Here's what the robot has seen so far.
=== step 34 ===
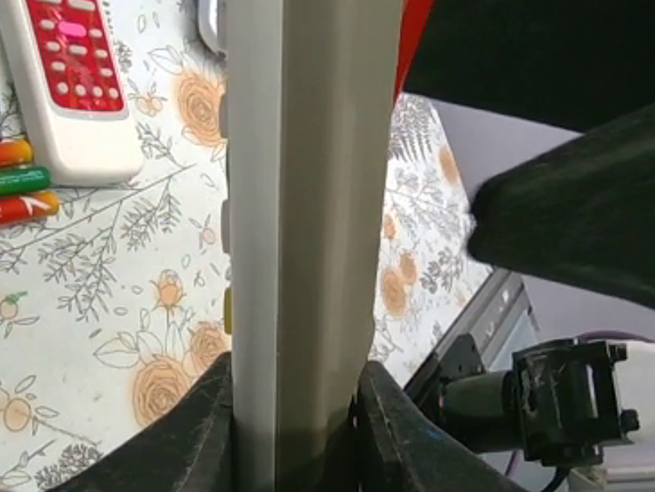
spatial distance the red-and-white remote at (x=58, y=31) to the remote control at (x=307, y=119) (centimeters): 27
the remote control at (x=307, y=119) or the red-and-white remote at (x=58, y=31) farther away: red-and-white remote
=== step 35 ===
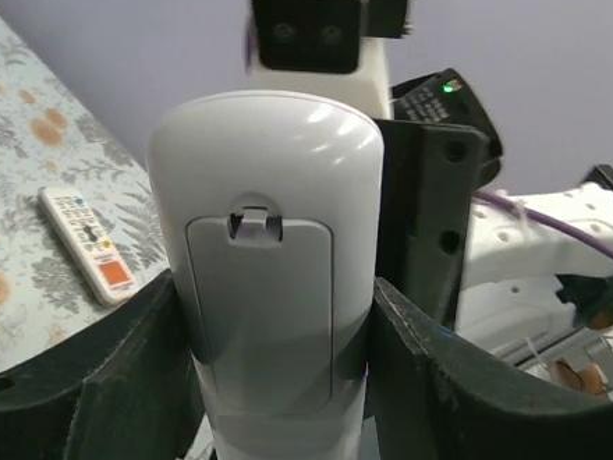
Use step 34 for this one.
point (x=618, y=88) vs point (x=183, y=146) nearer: point (x=618, y=88)
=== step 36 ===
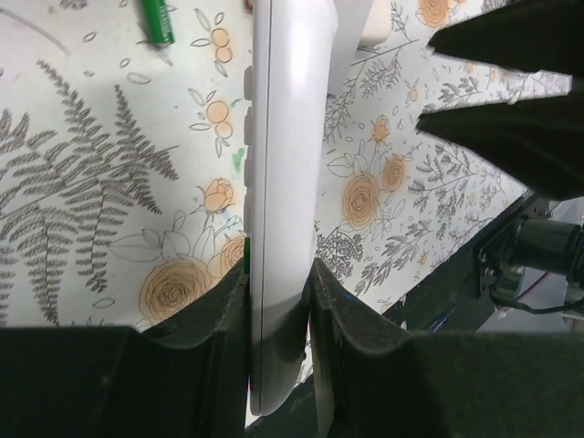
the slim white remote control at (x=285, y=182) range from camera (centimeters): 9
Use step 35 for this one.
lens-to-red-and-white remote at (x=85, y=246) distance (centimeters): 51
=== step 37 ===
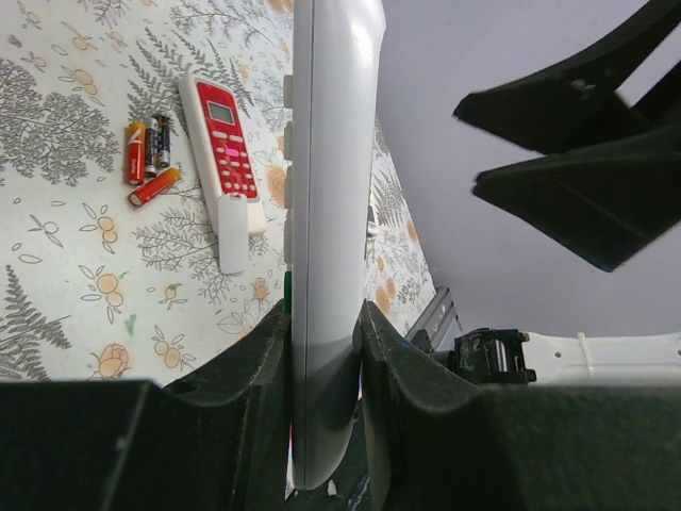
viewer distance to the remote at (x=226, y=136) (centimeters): 34
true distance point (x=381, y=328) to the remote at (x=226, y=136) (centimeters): 27
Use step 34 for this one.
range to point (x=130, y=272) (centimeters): 33
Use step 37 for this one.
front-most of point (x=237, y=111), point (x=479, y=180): point (x=479, y=180)
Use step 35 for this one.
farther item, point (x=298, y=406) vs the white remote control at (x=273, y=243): point (x=298, y=406)
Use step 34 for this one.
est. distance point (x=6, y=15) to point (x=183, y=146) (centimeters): 11
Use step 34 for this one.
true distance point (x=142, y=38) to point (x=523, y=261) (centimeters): 33
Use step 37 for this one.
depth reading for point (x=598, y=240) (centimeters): 20
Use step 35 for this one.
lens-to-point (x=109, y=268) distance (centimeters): 51
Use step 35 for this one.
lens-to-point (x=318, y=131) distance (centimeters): 10
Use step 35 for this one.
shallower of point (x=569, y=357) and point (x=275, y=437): point (x=275, y=437)
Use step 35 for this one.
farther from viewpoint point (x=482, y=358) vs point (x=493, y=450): point (x=482, y=358)
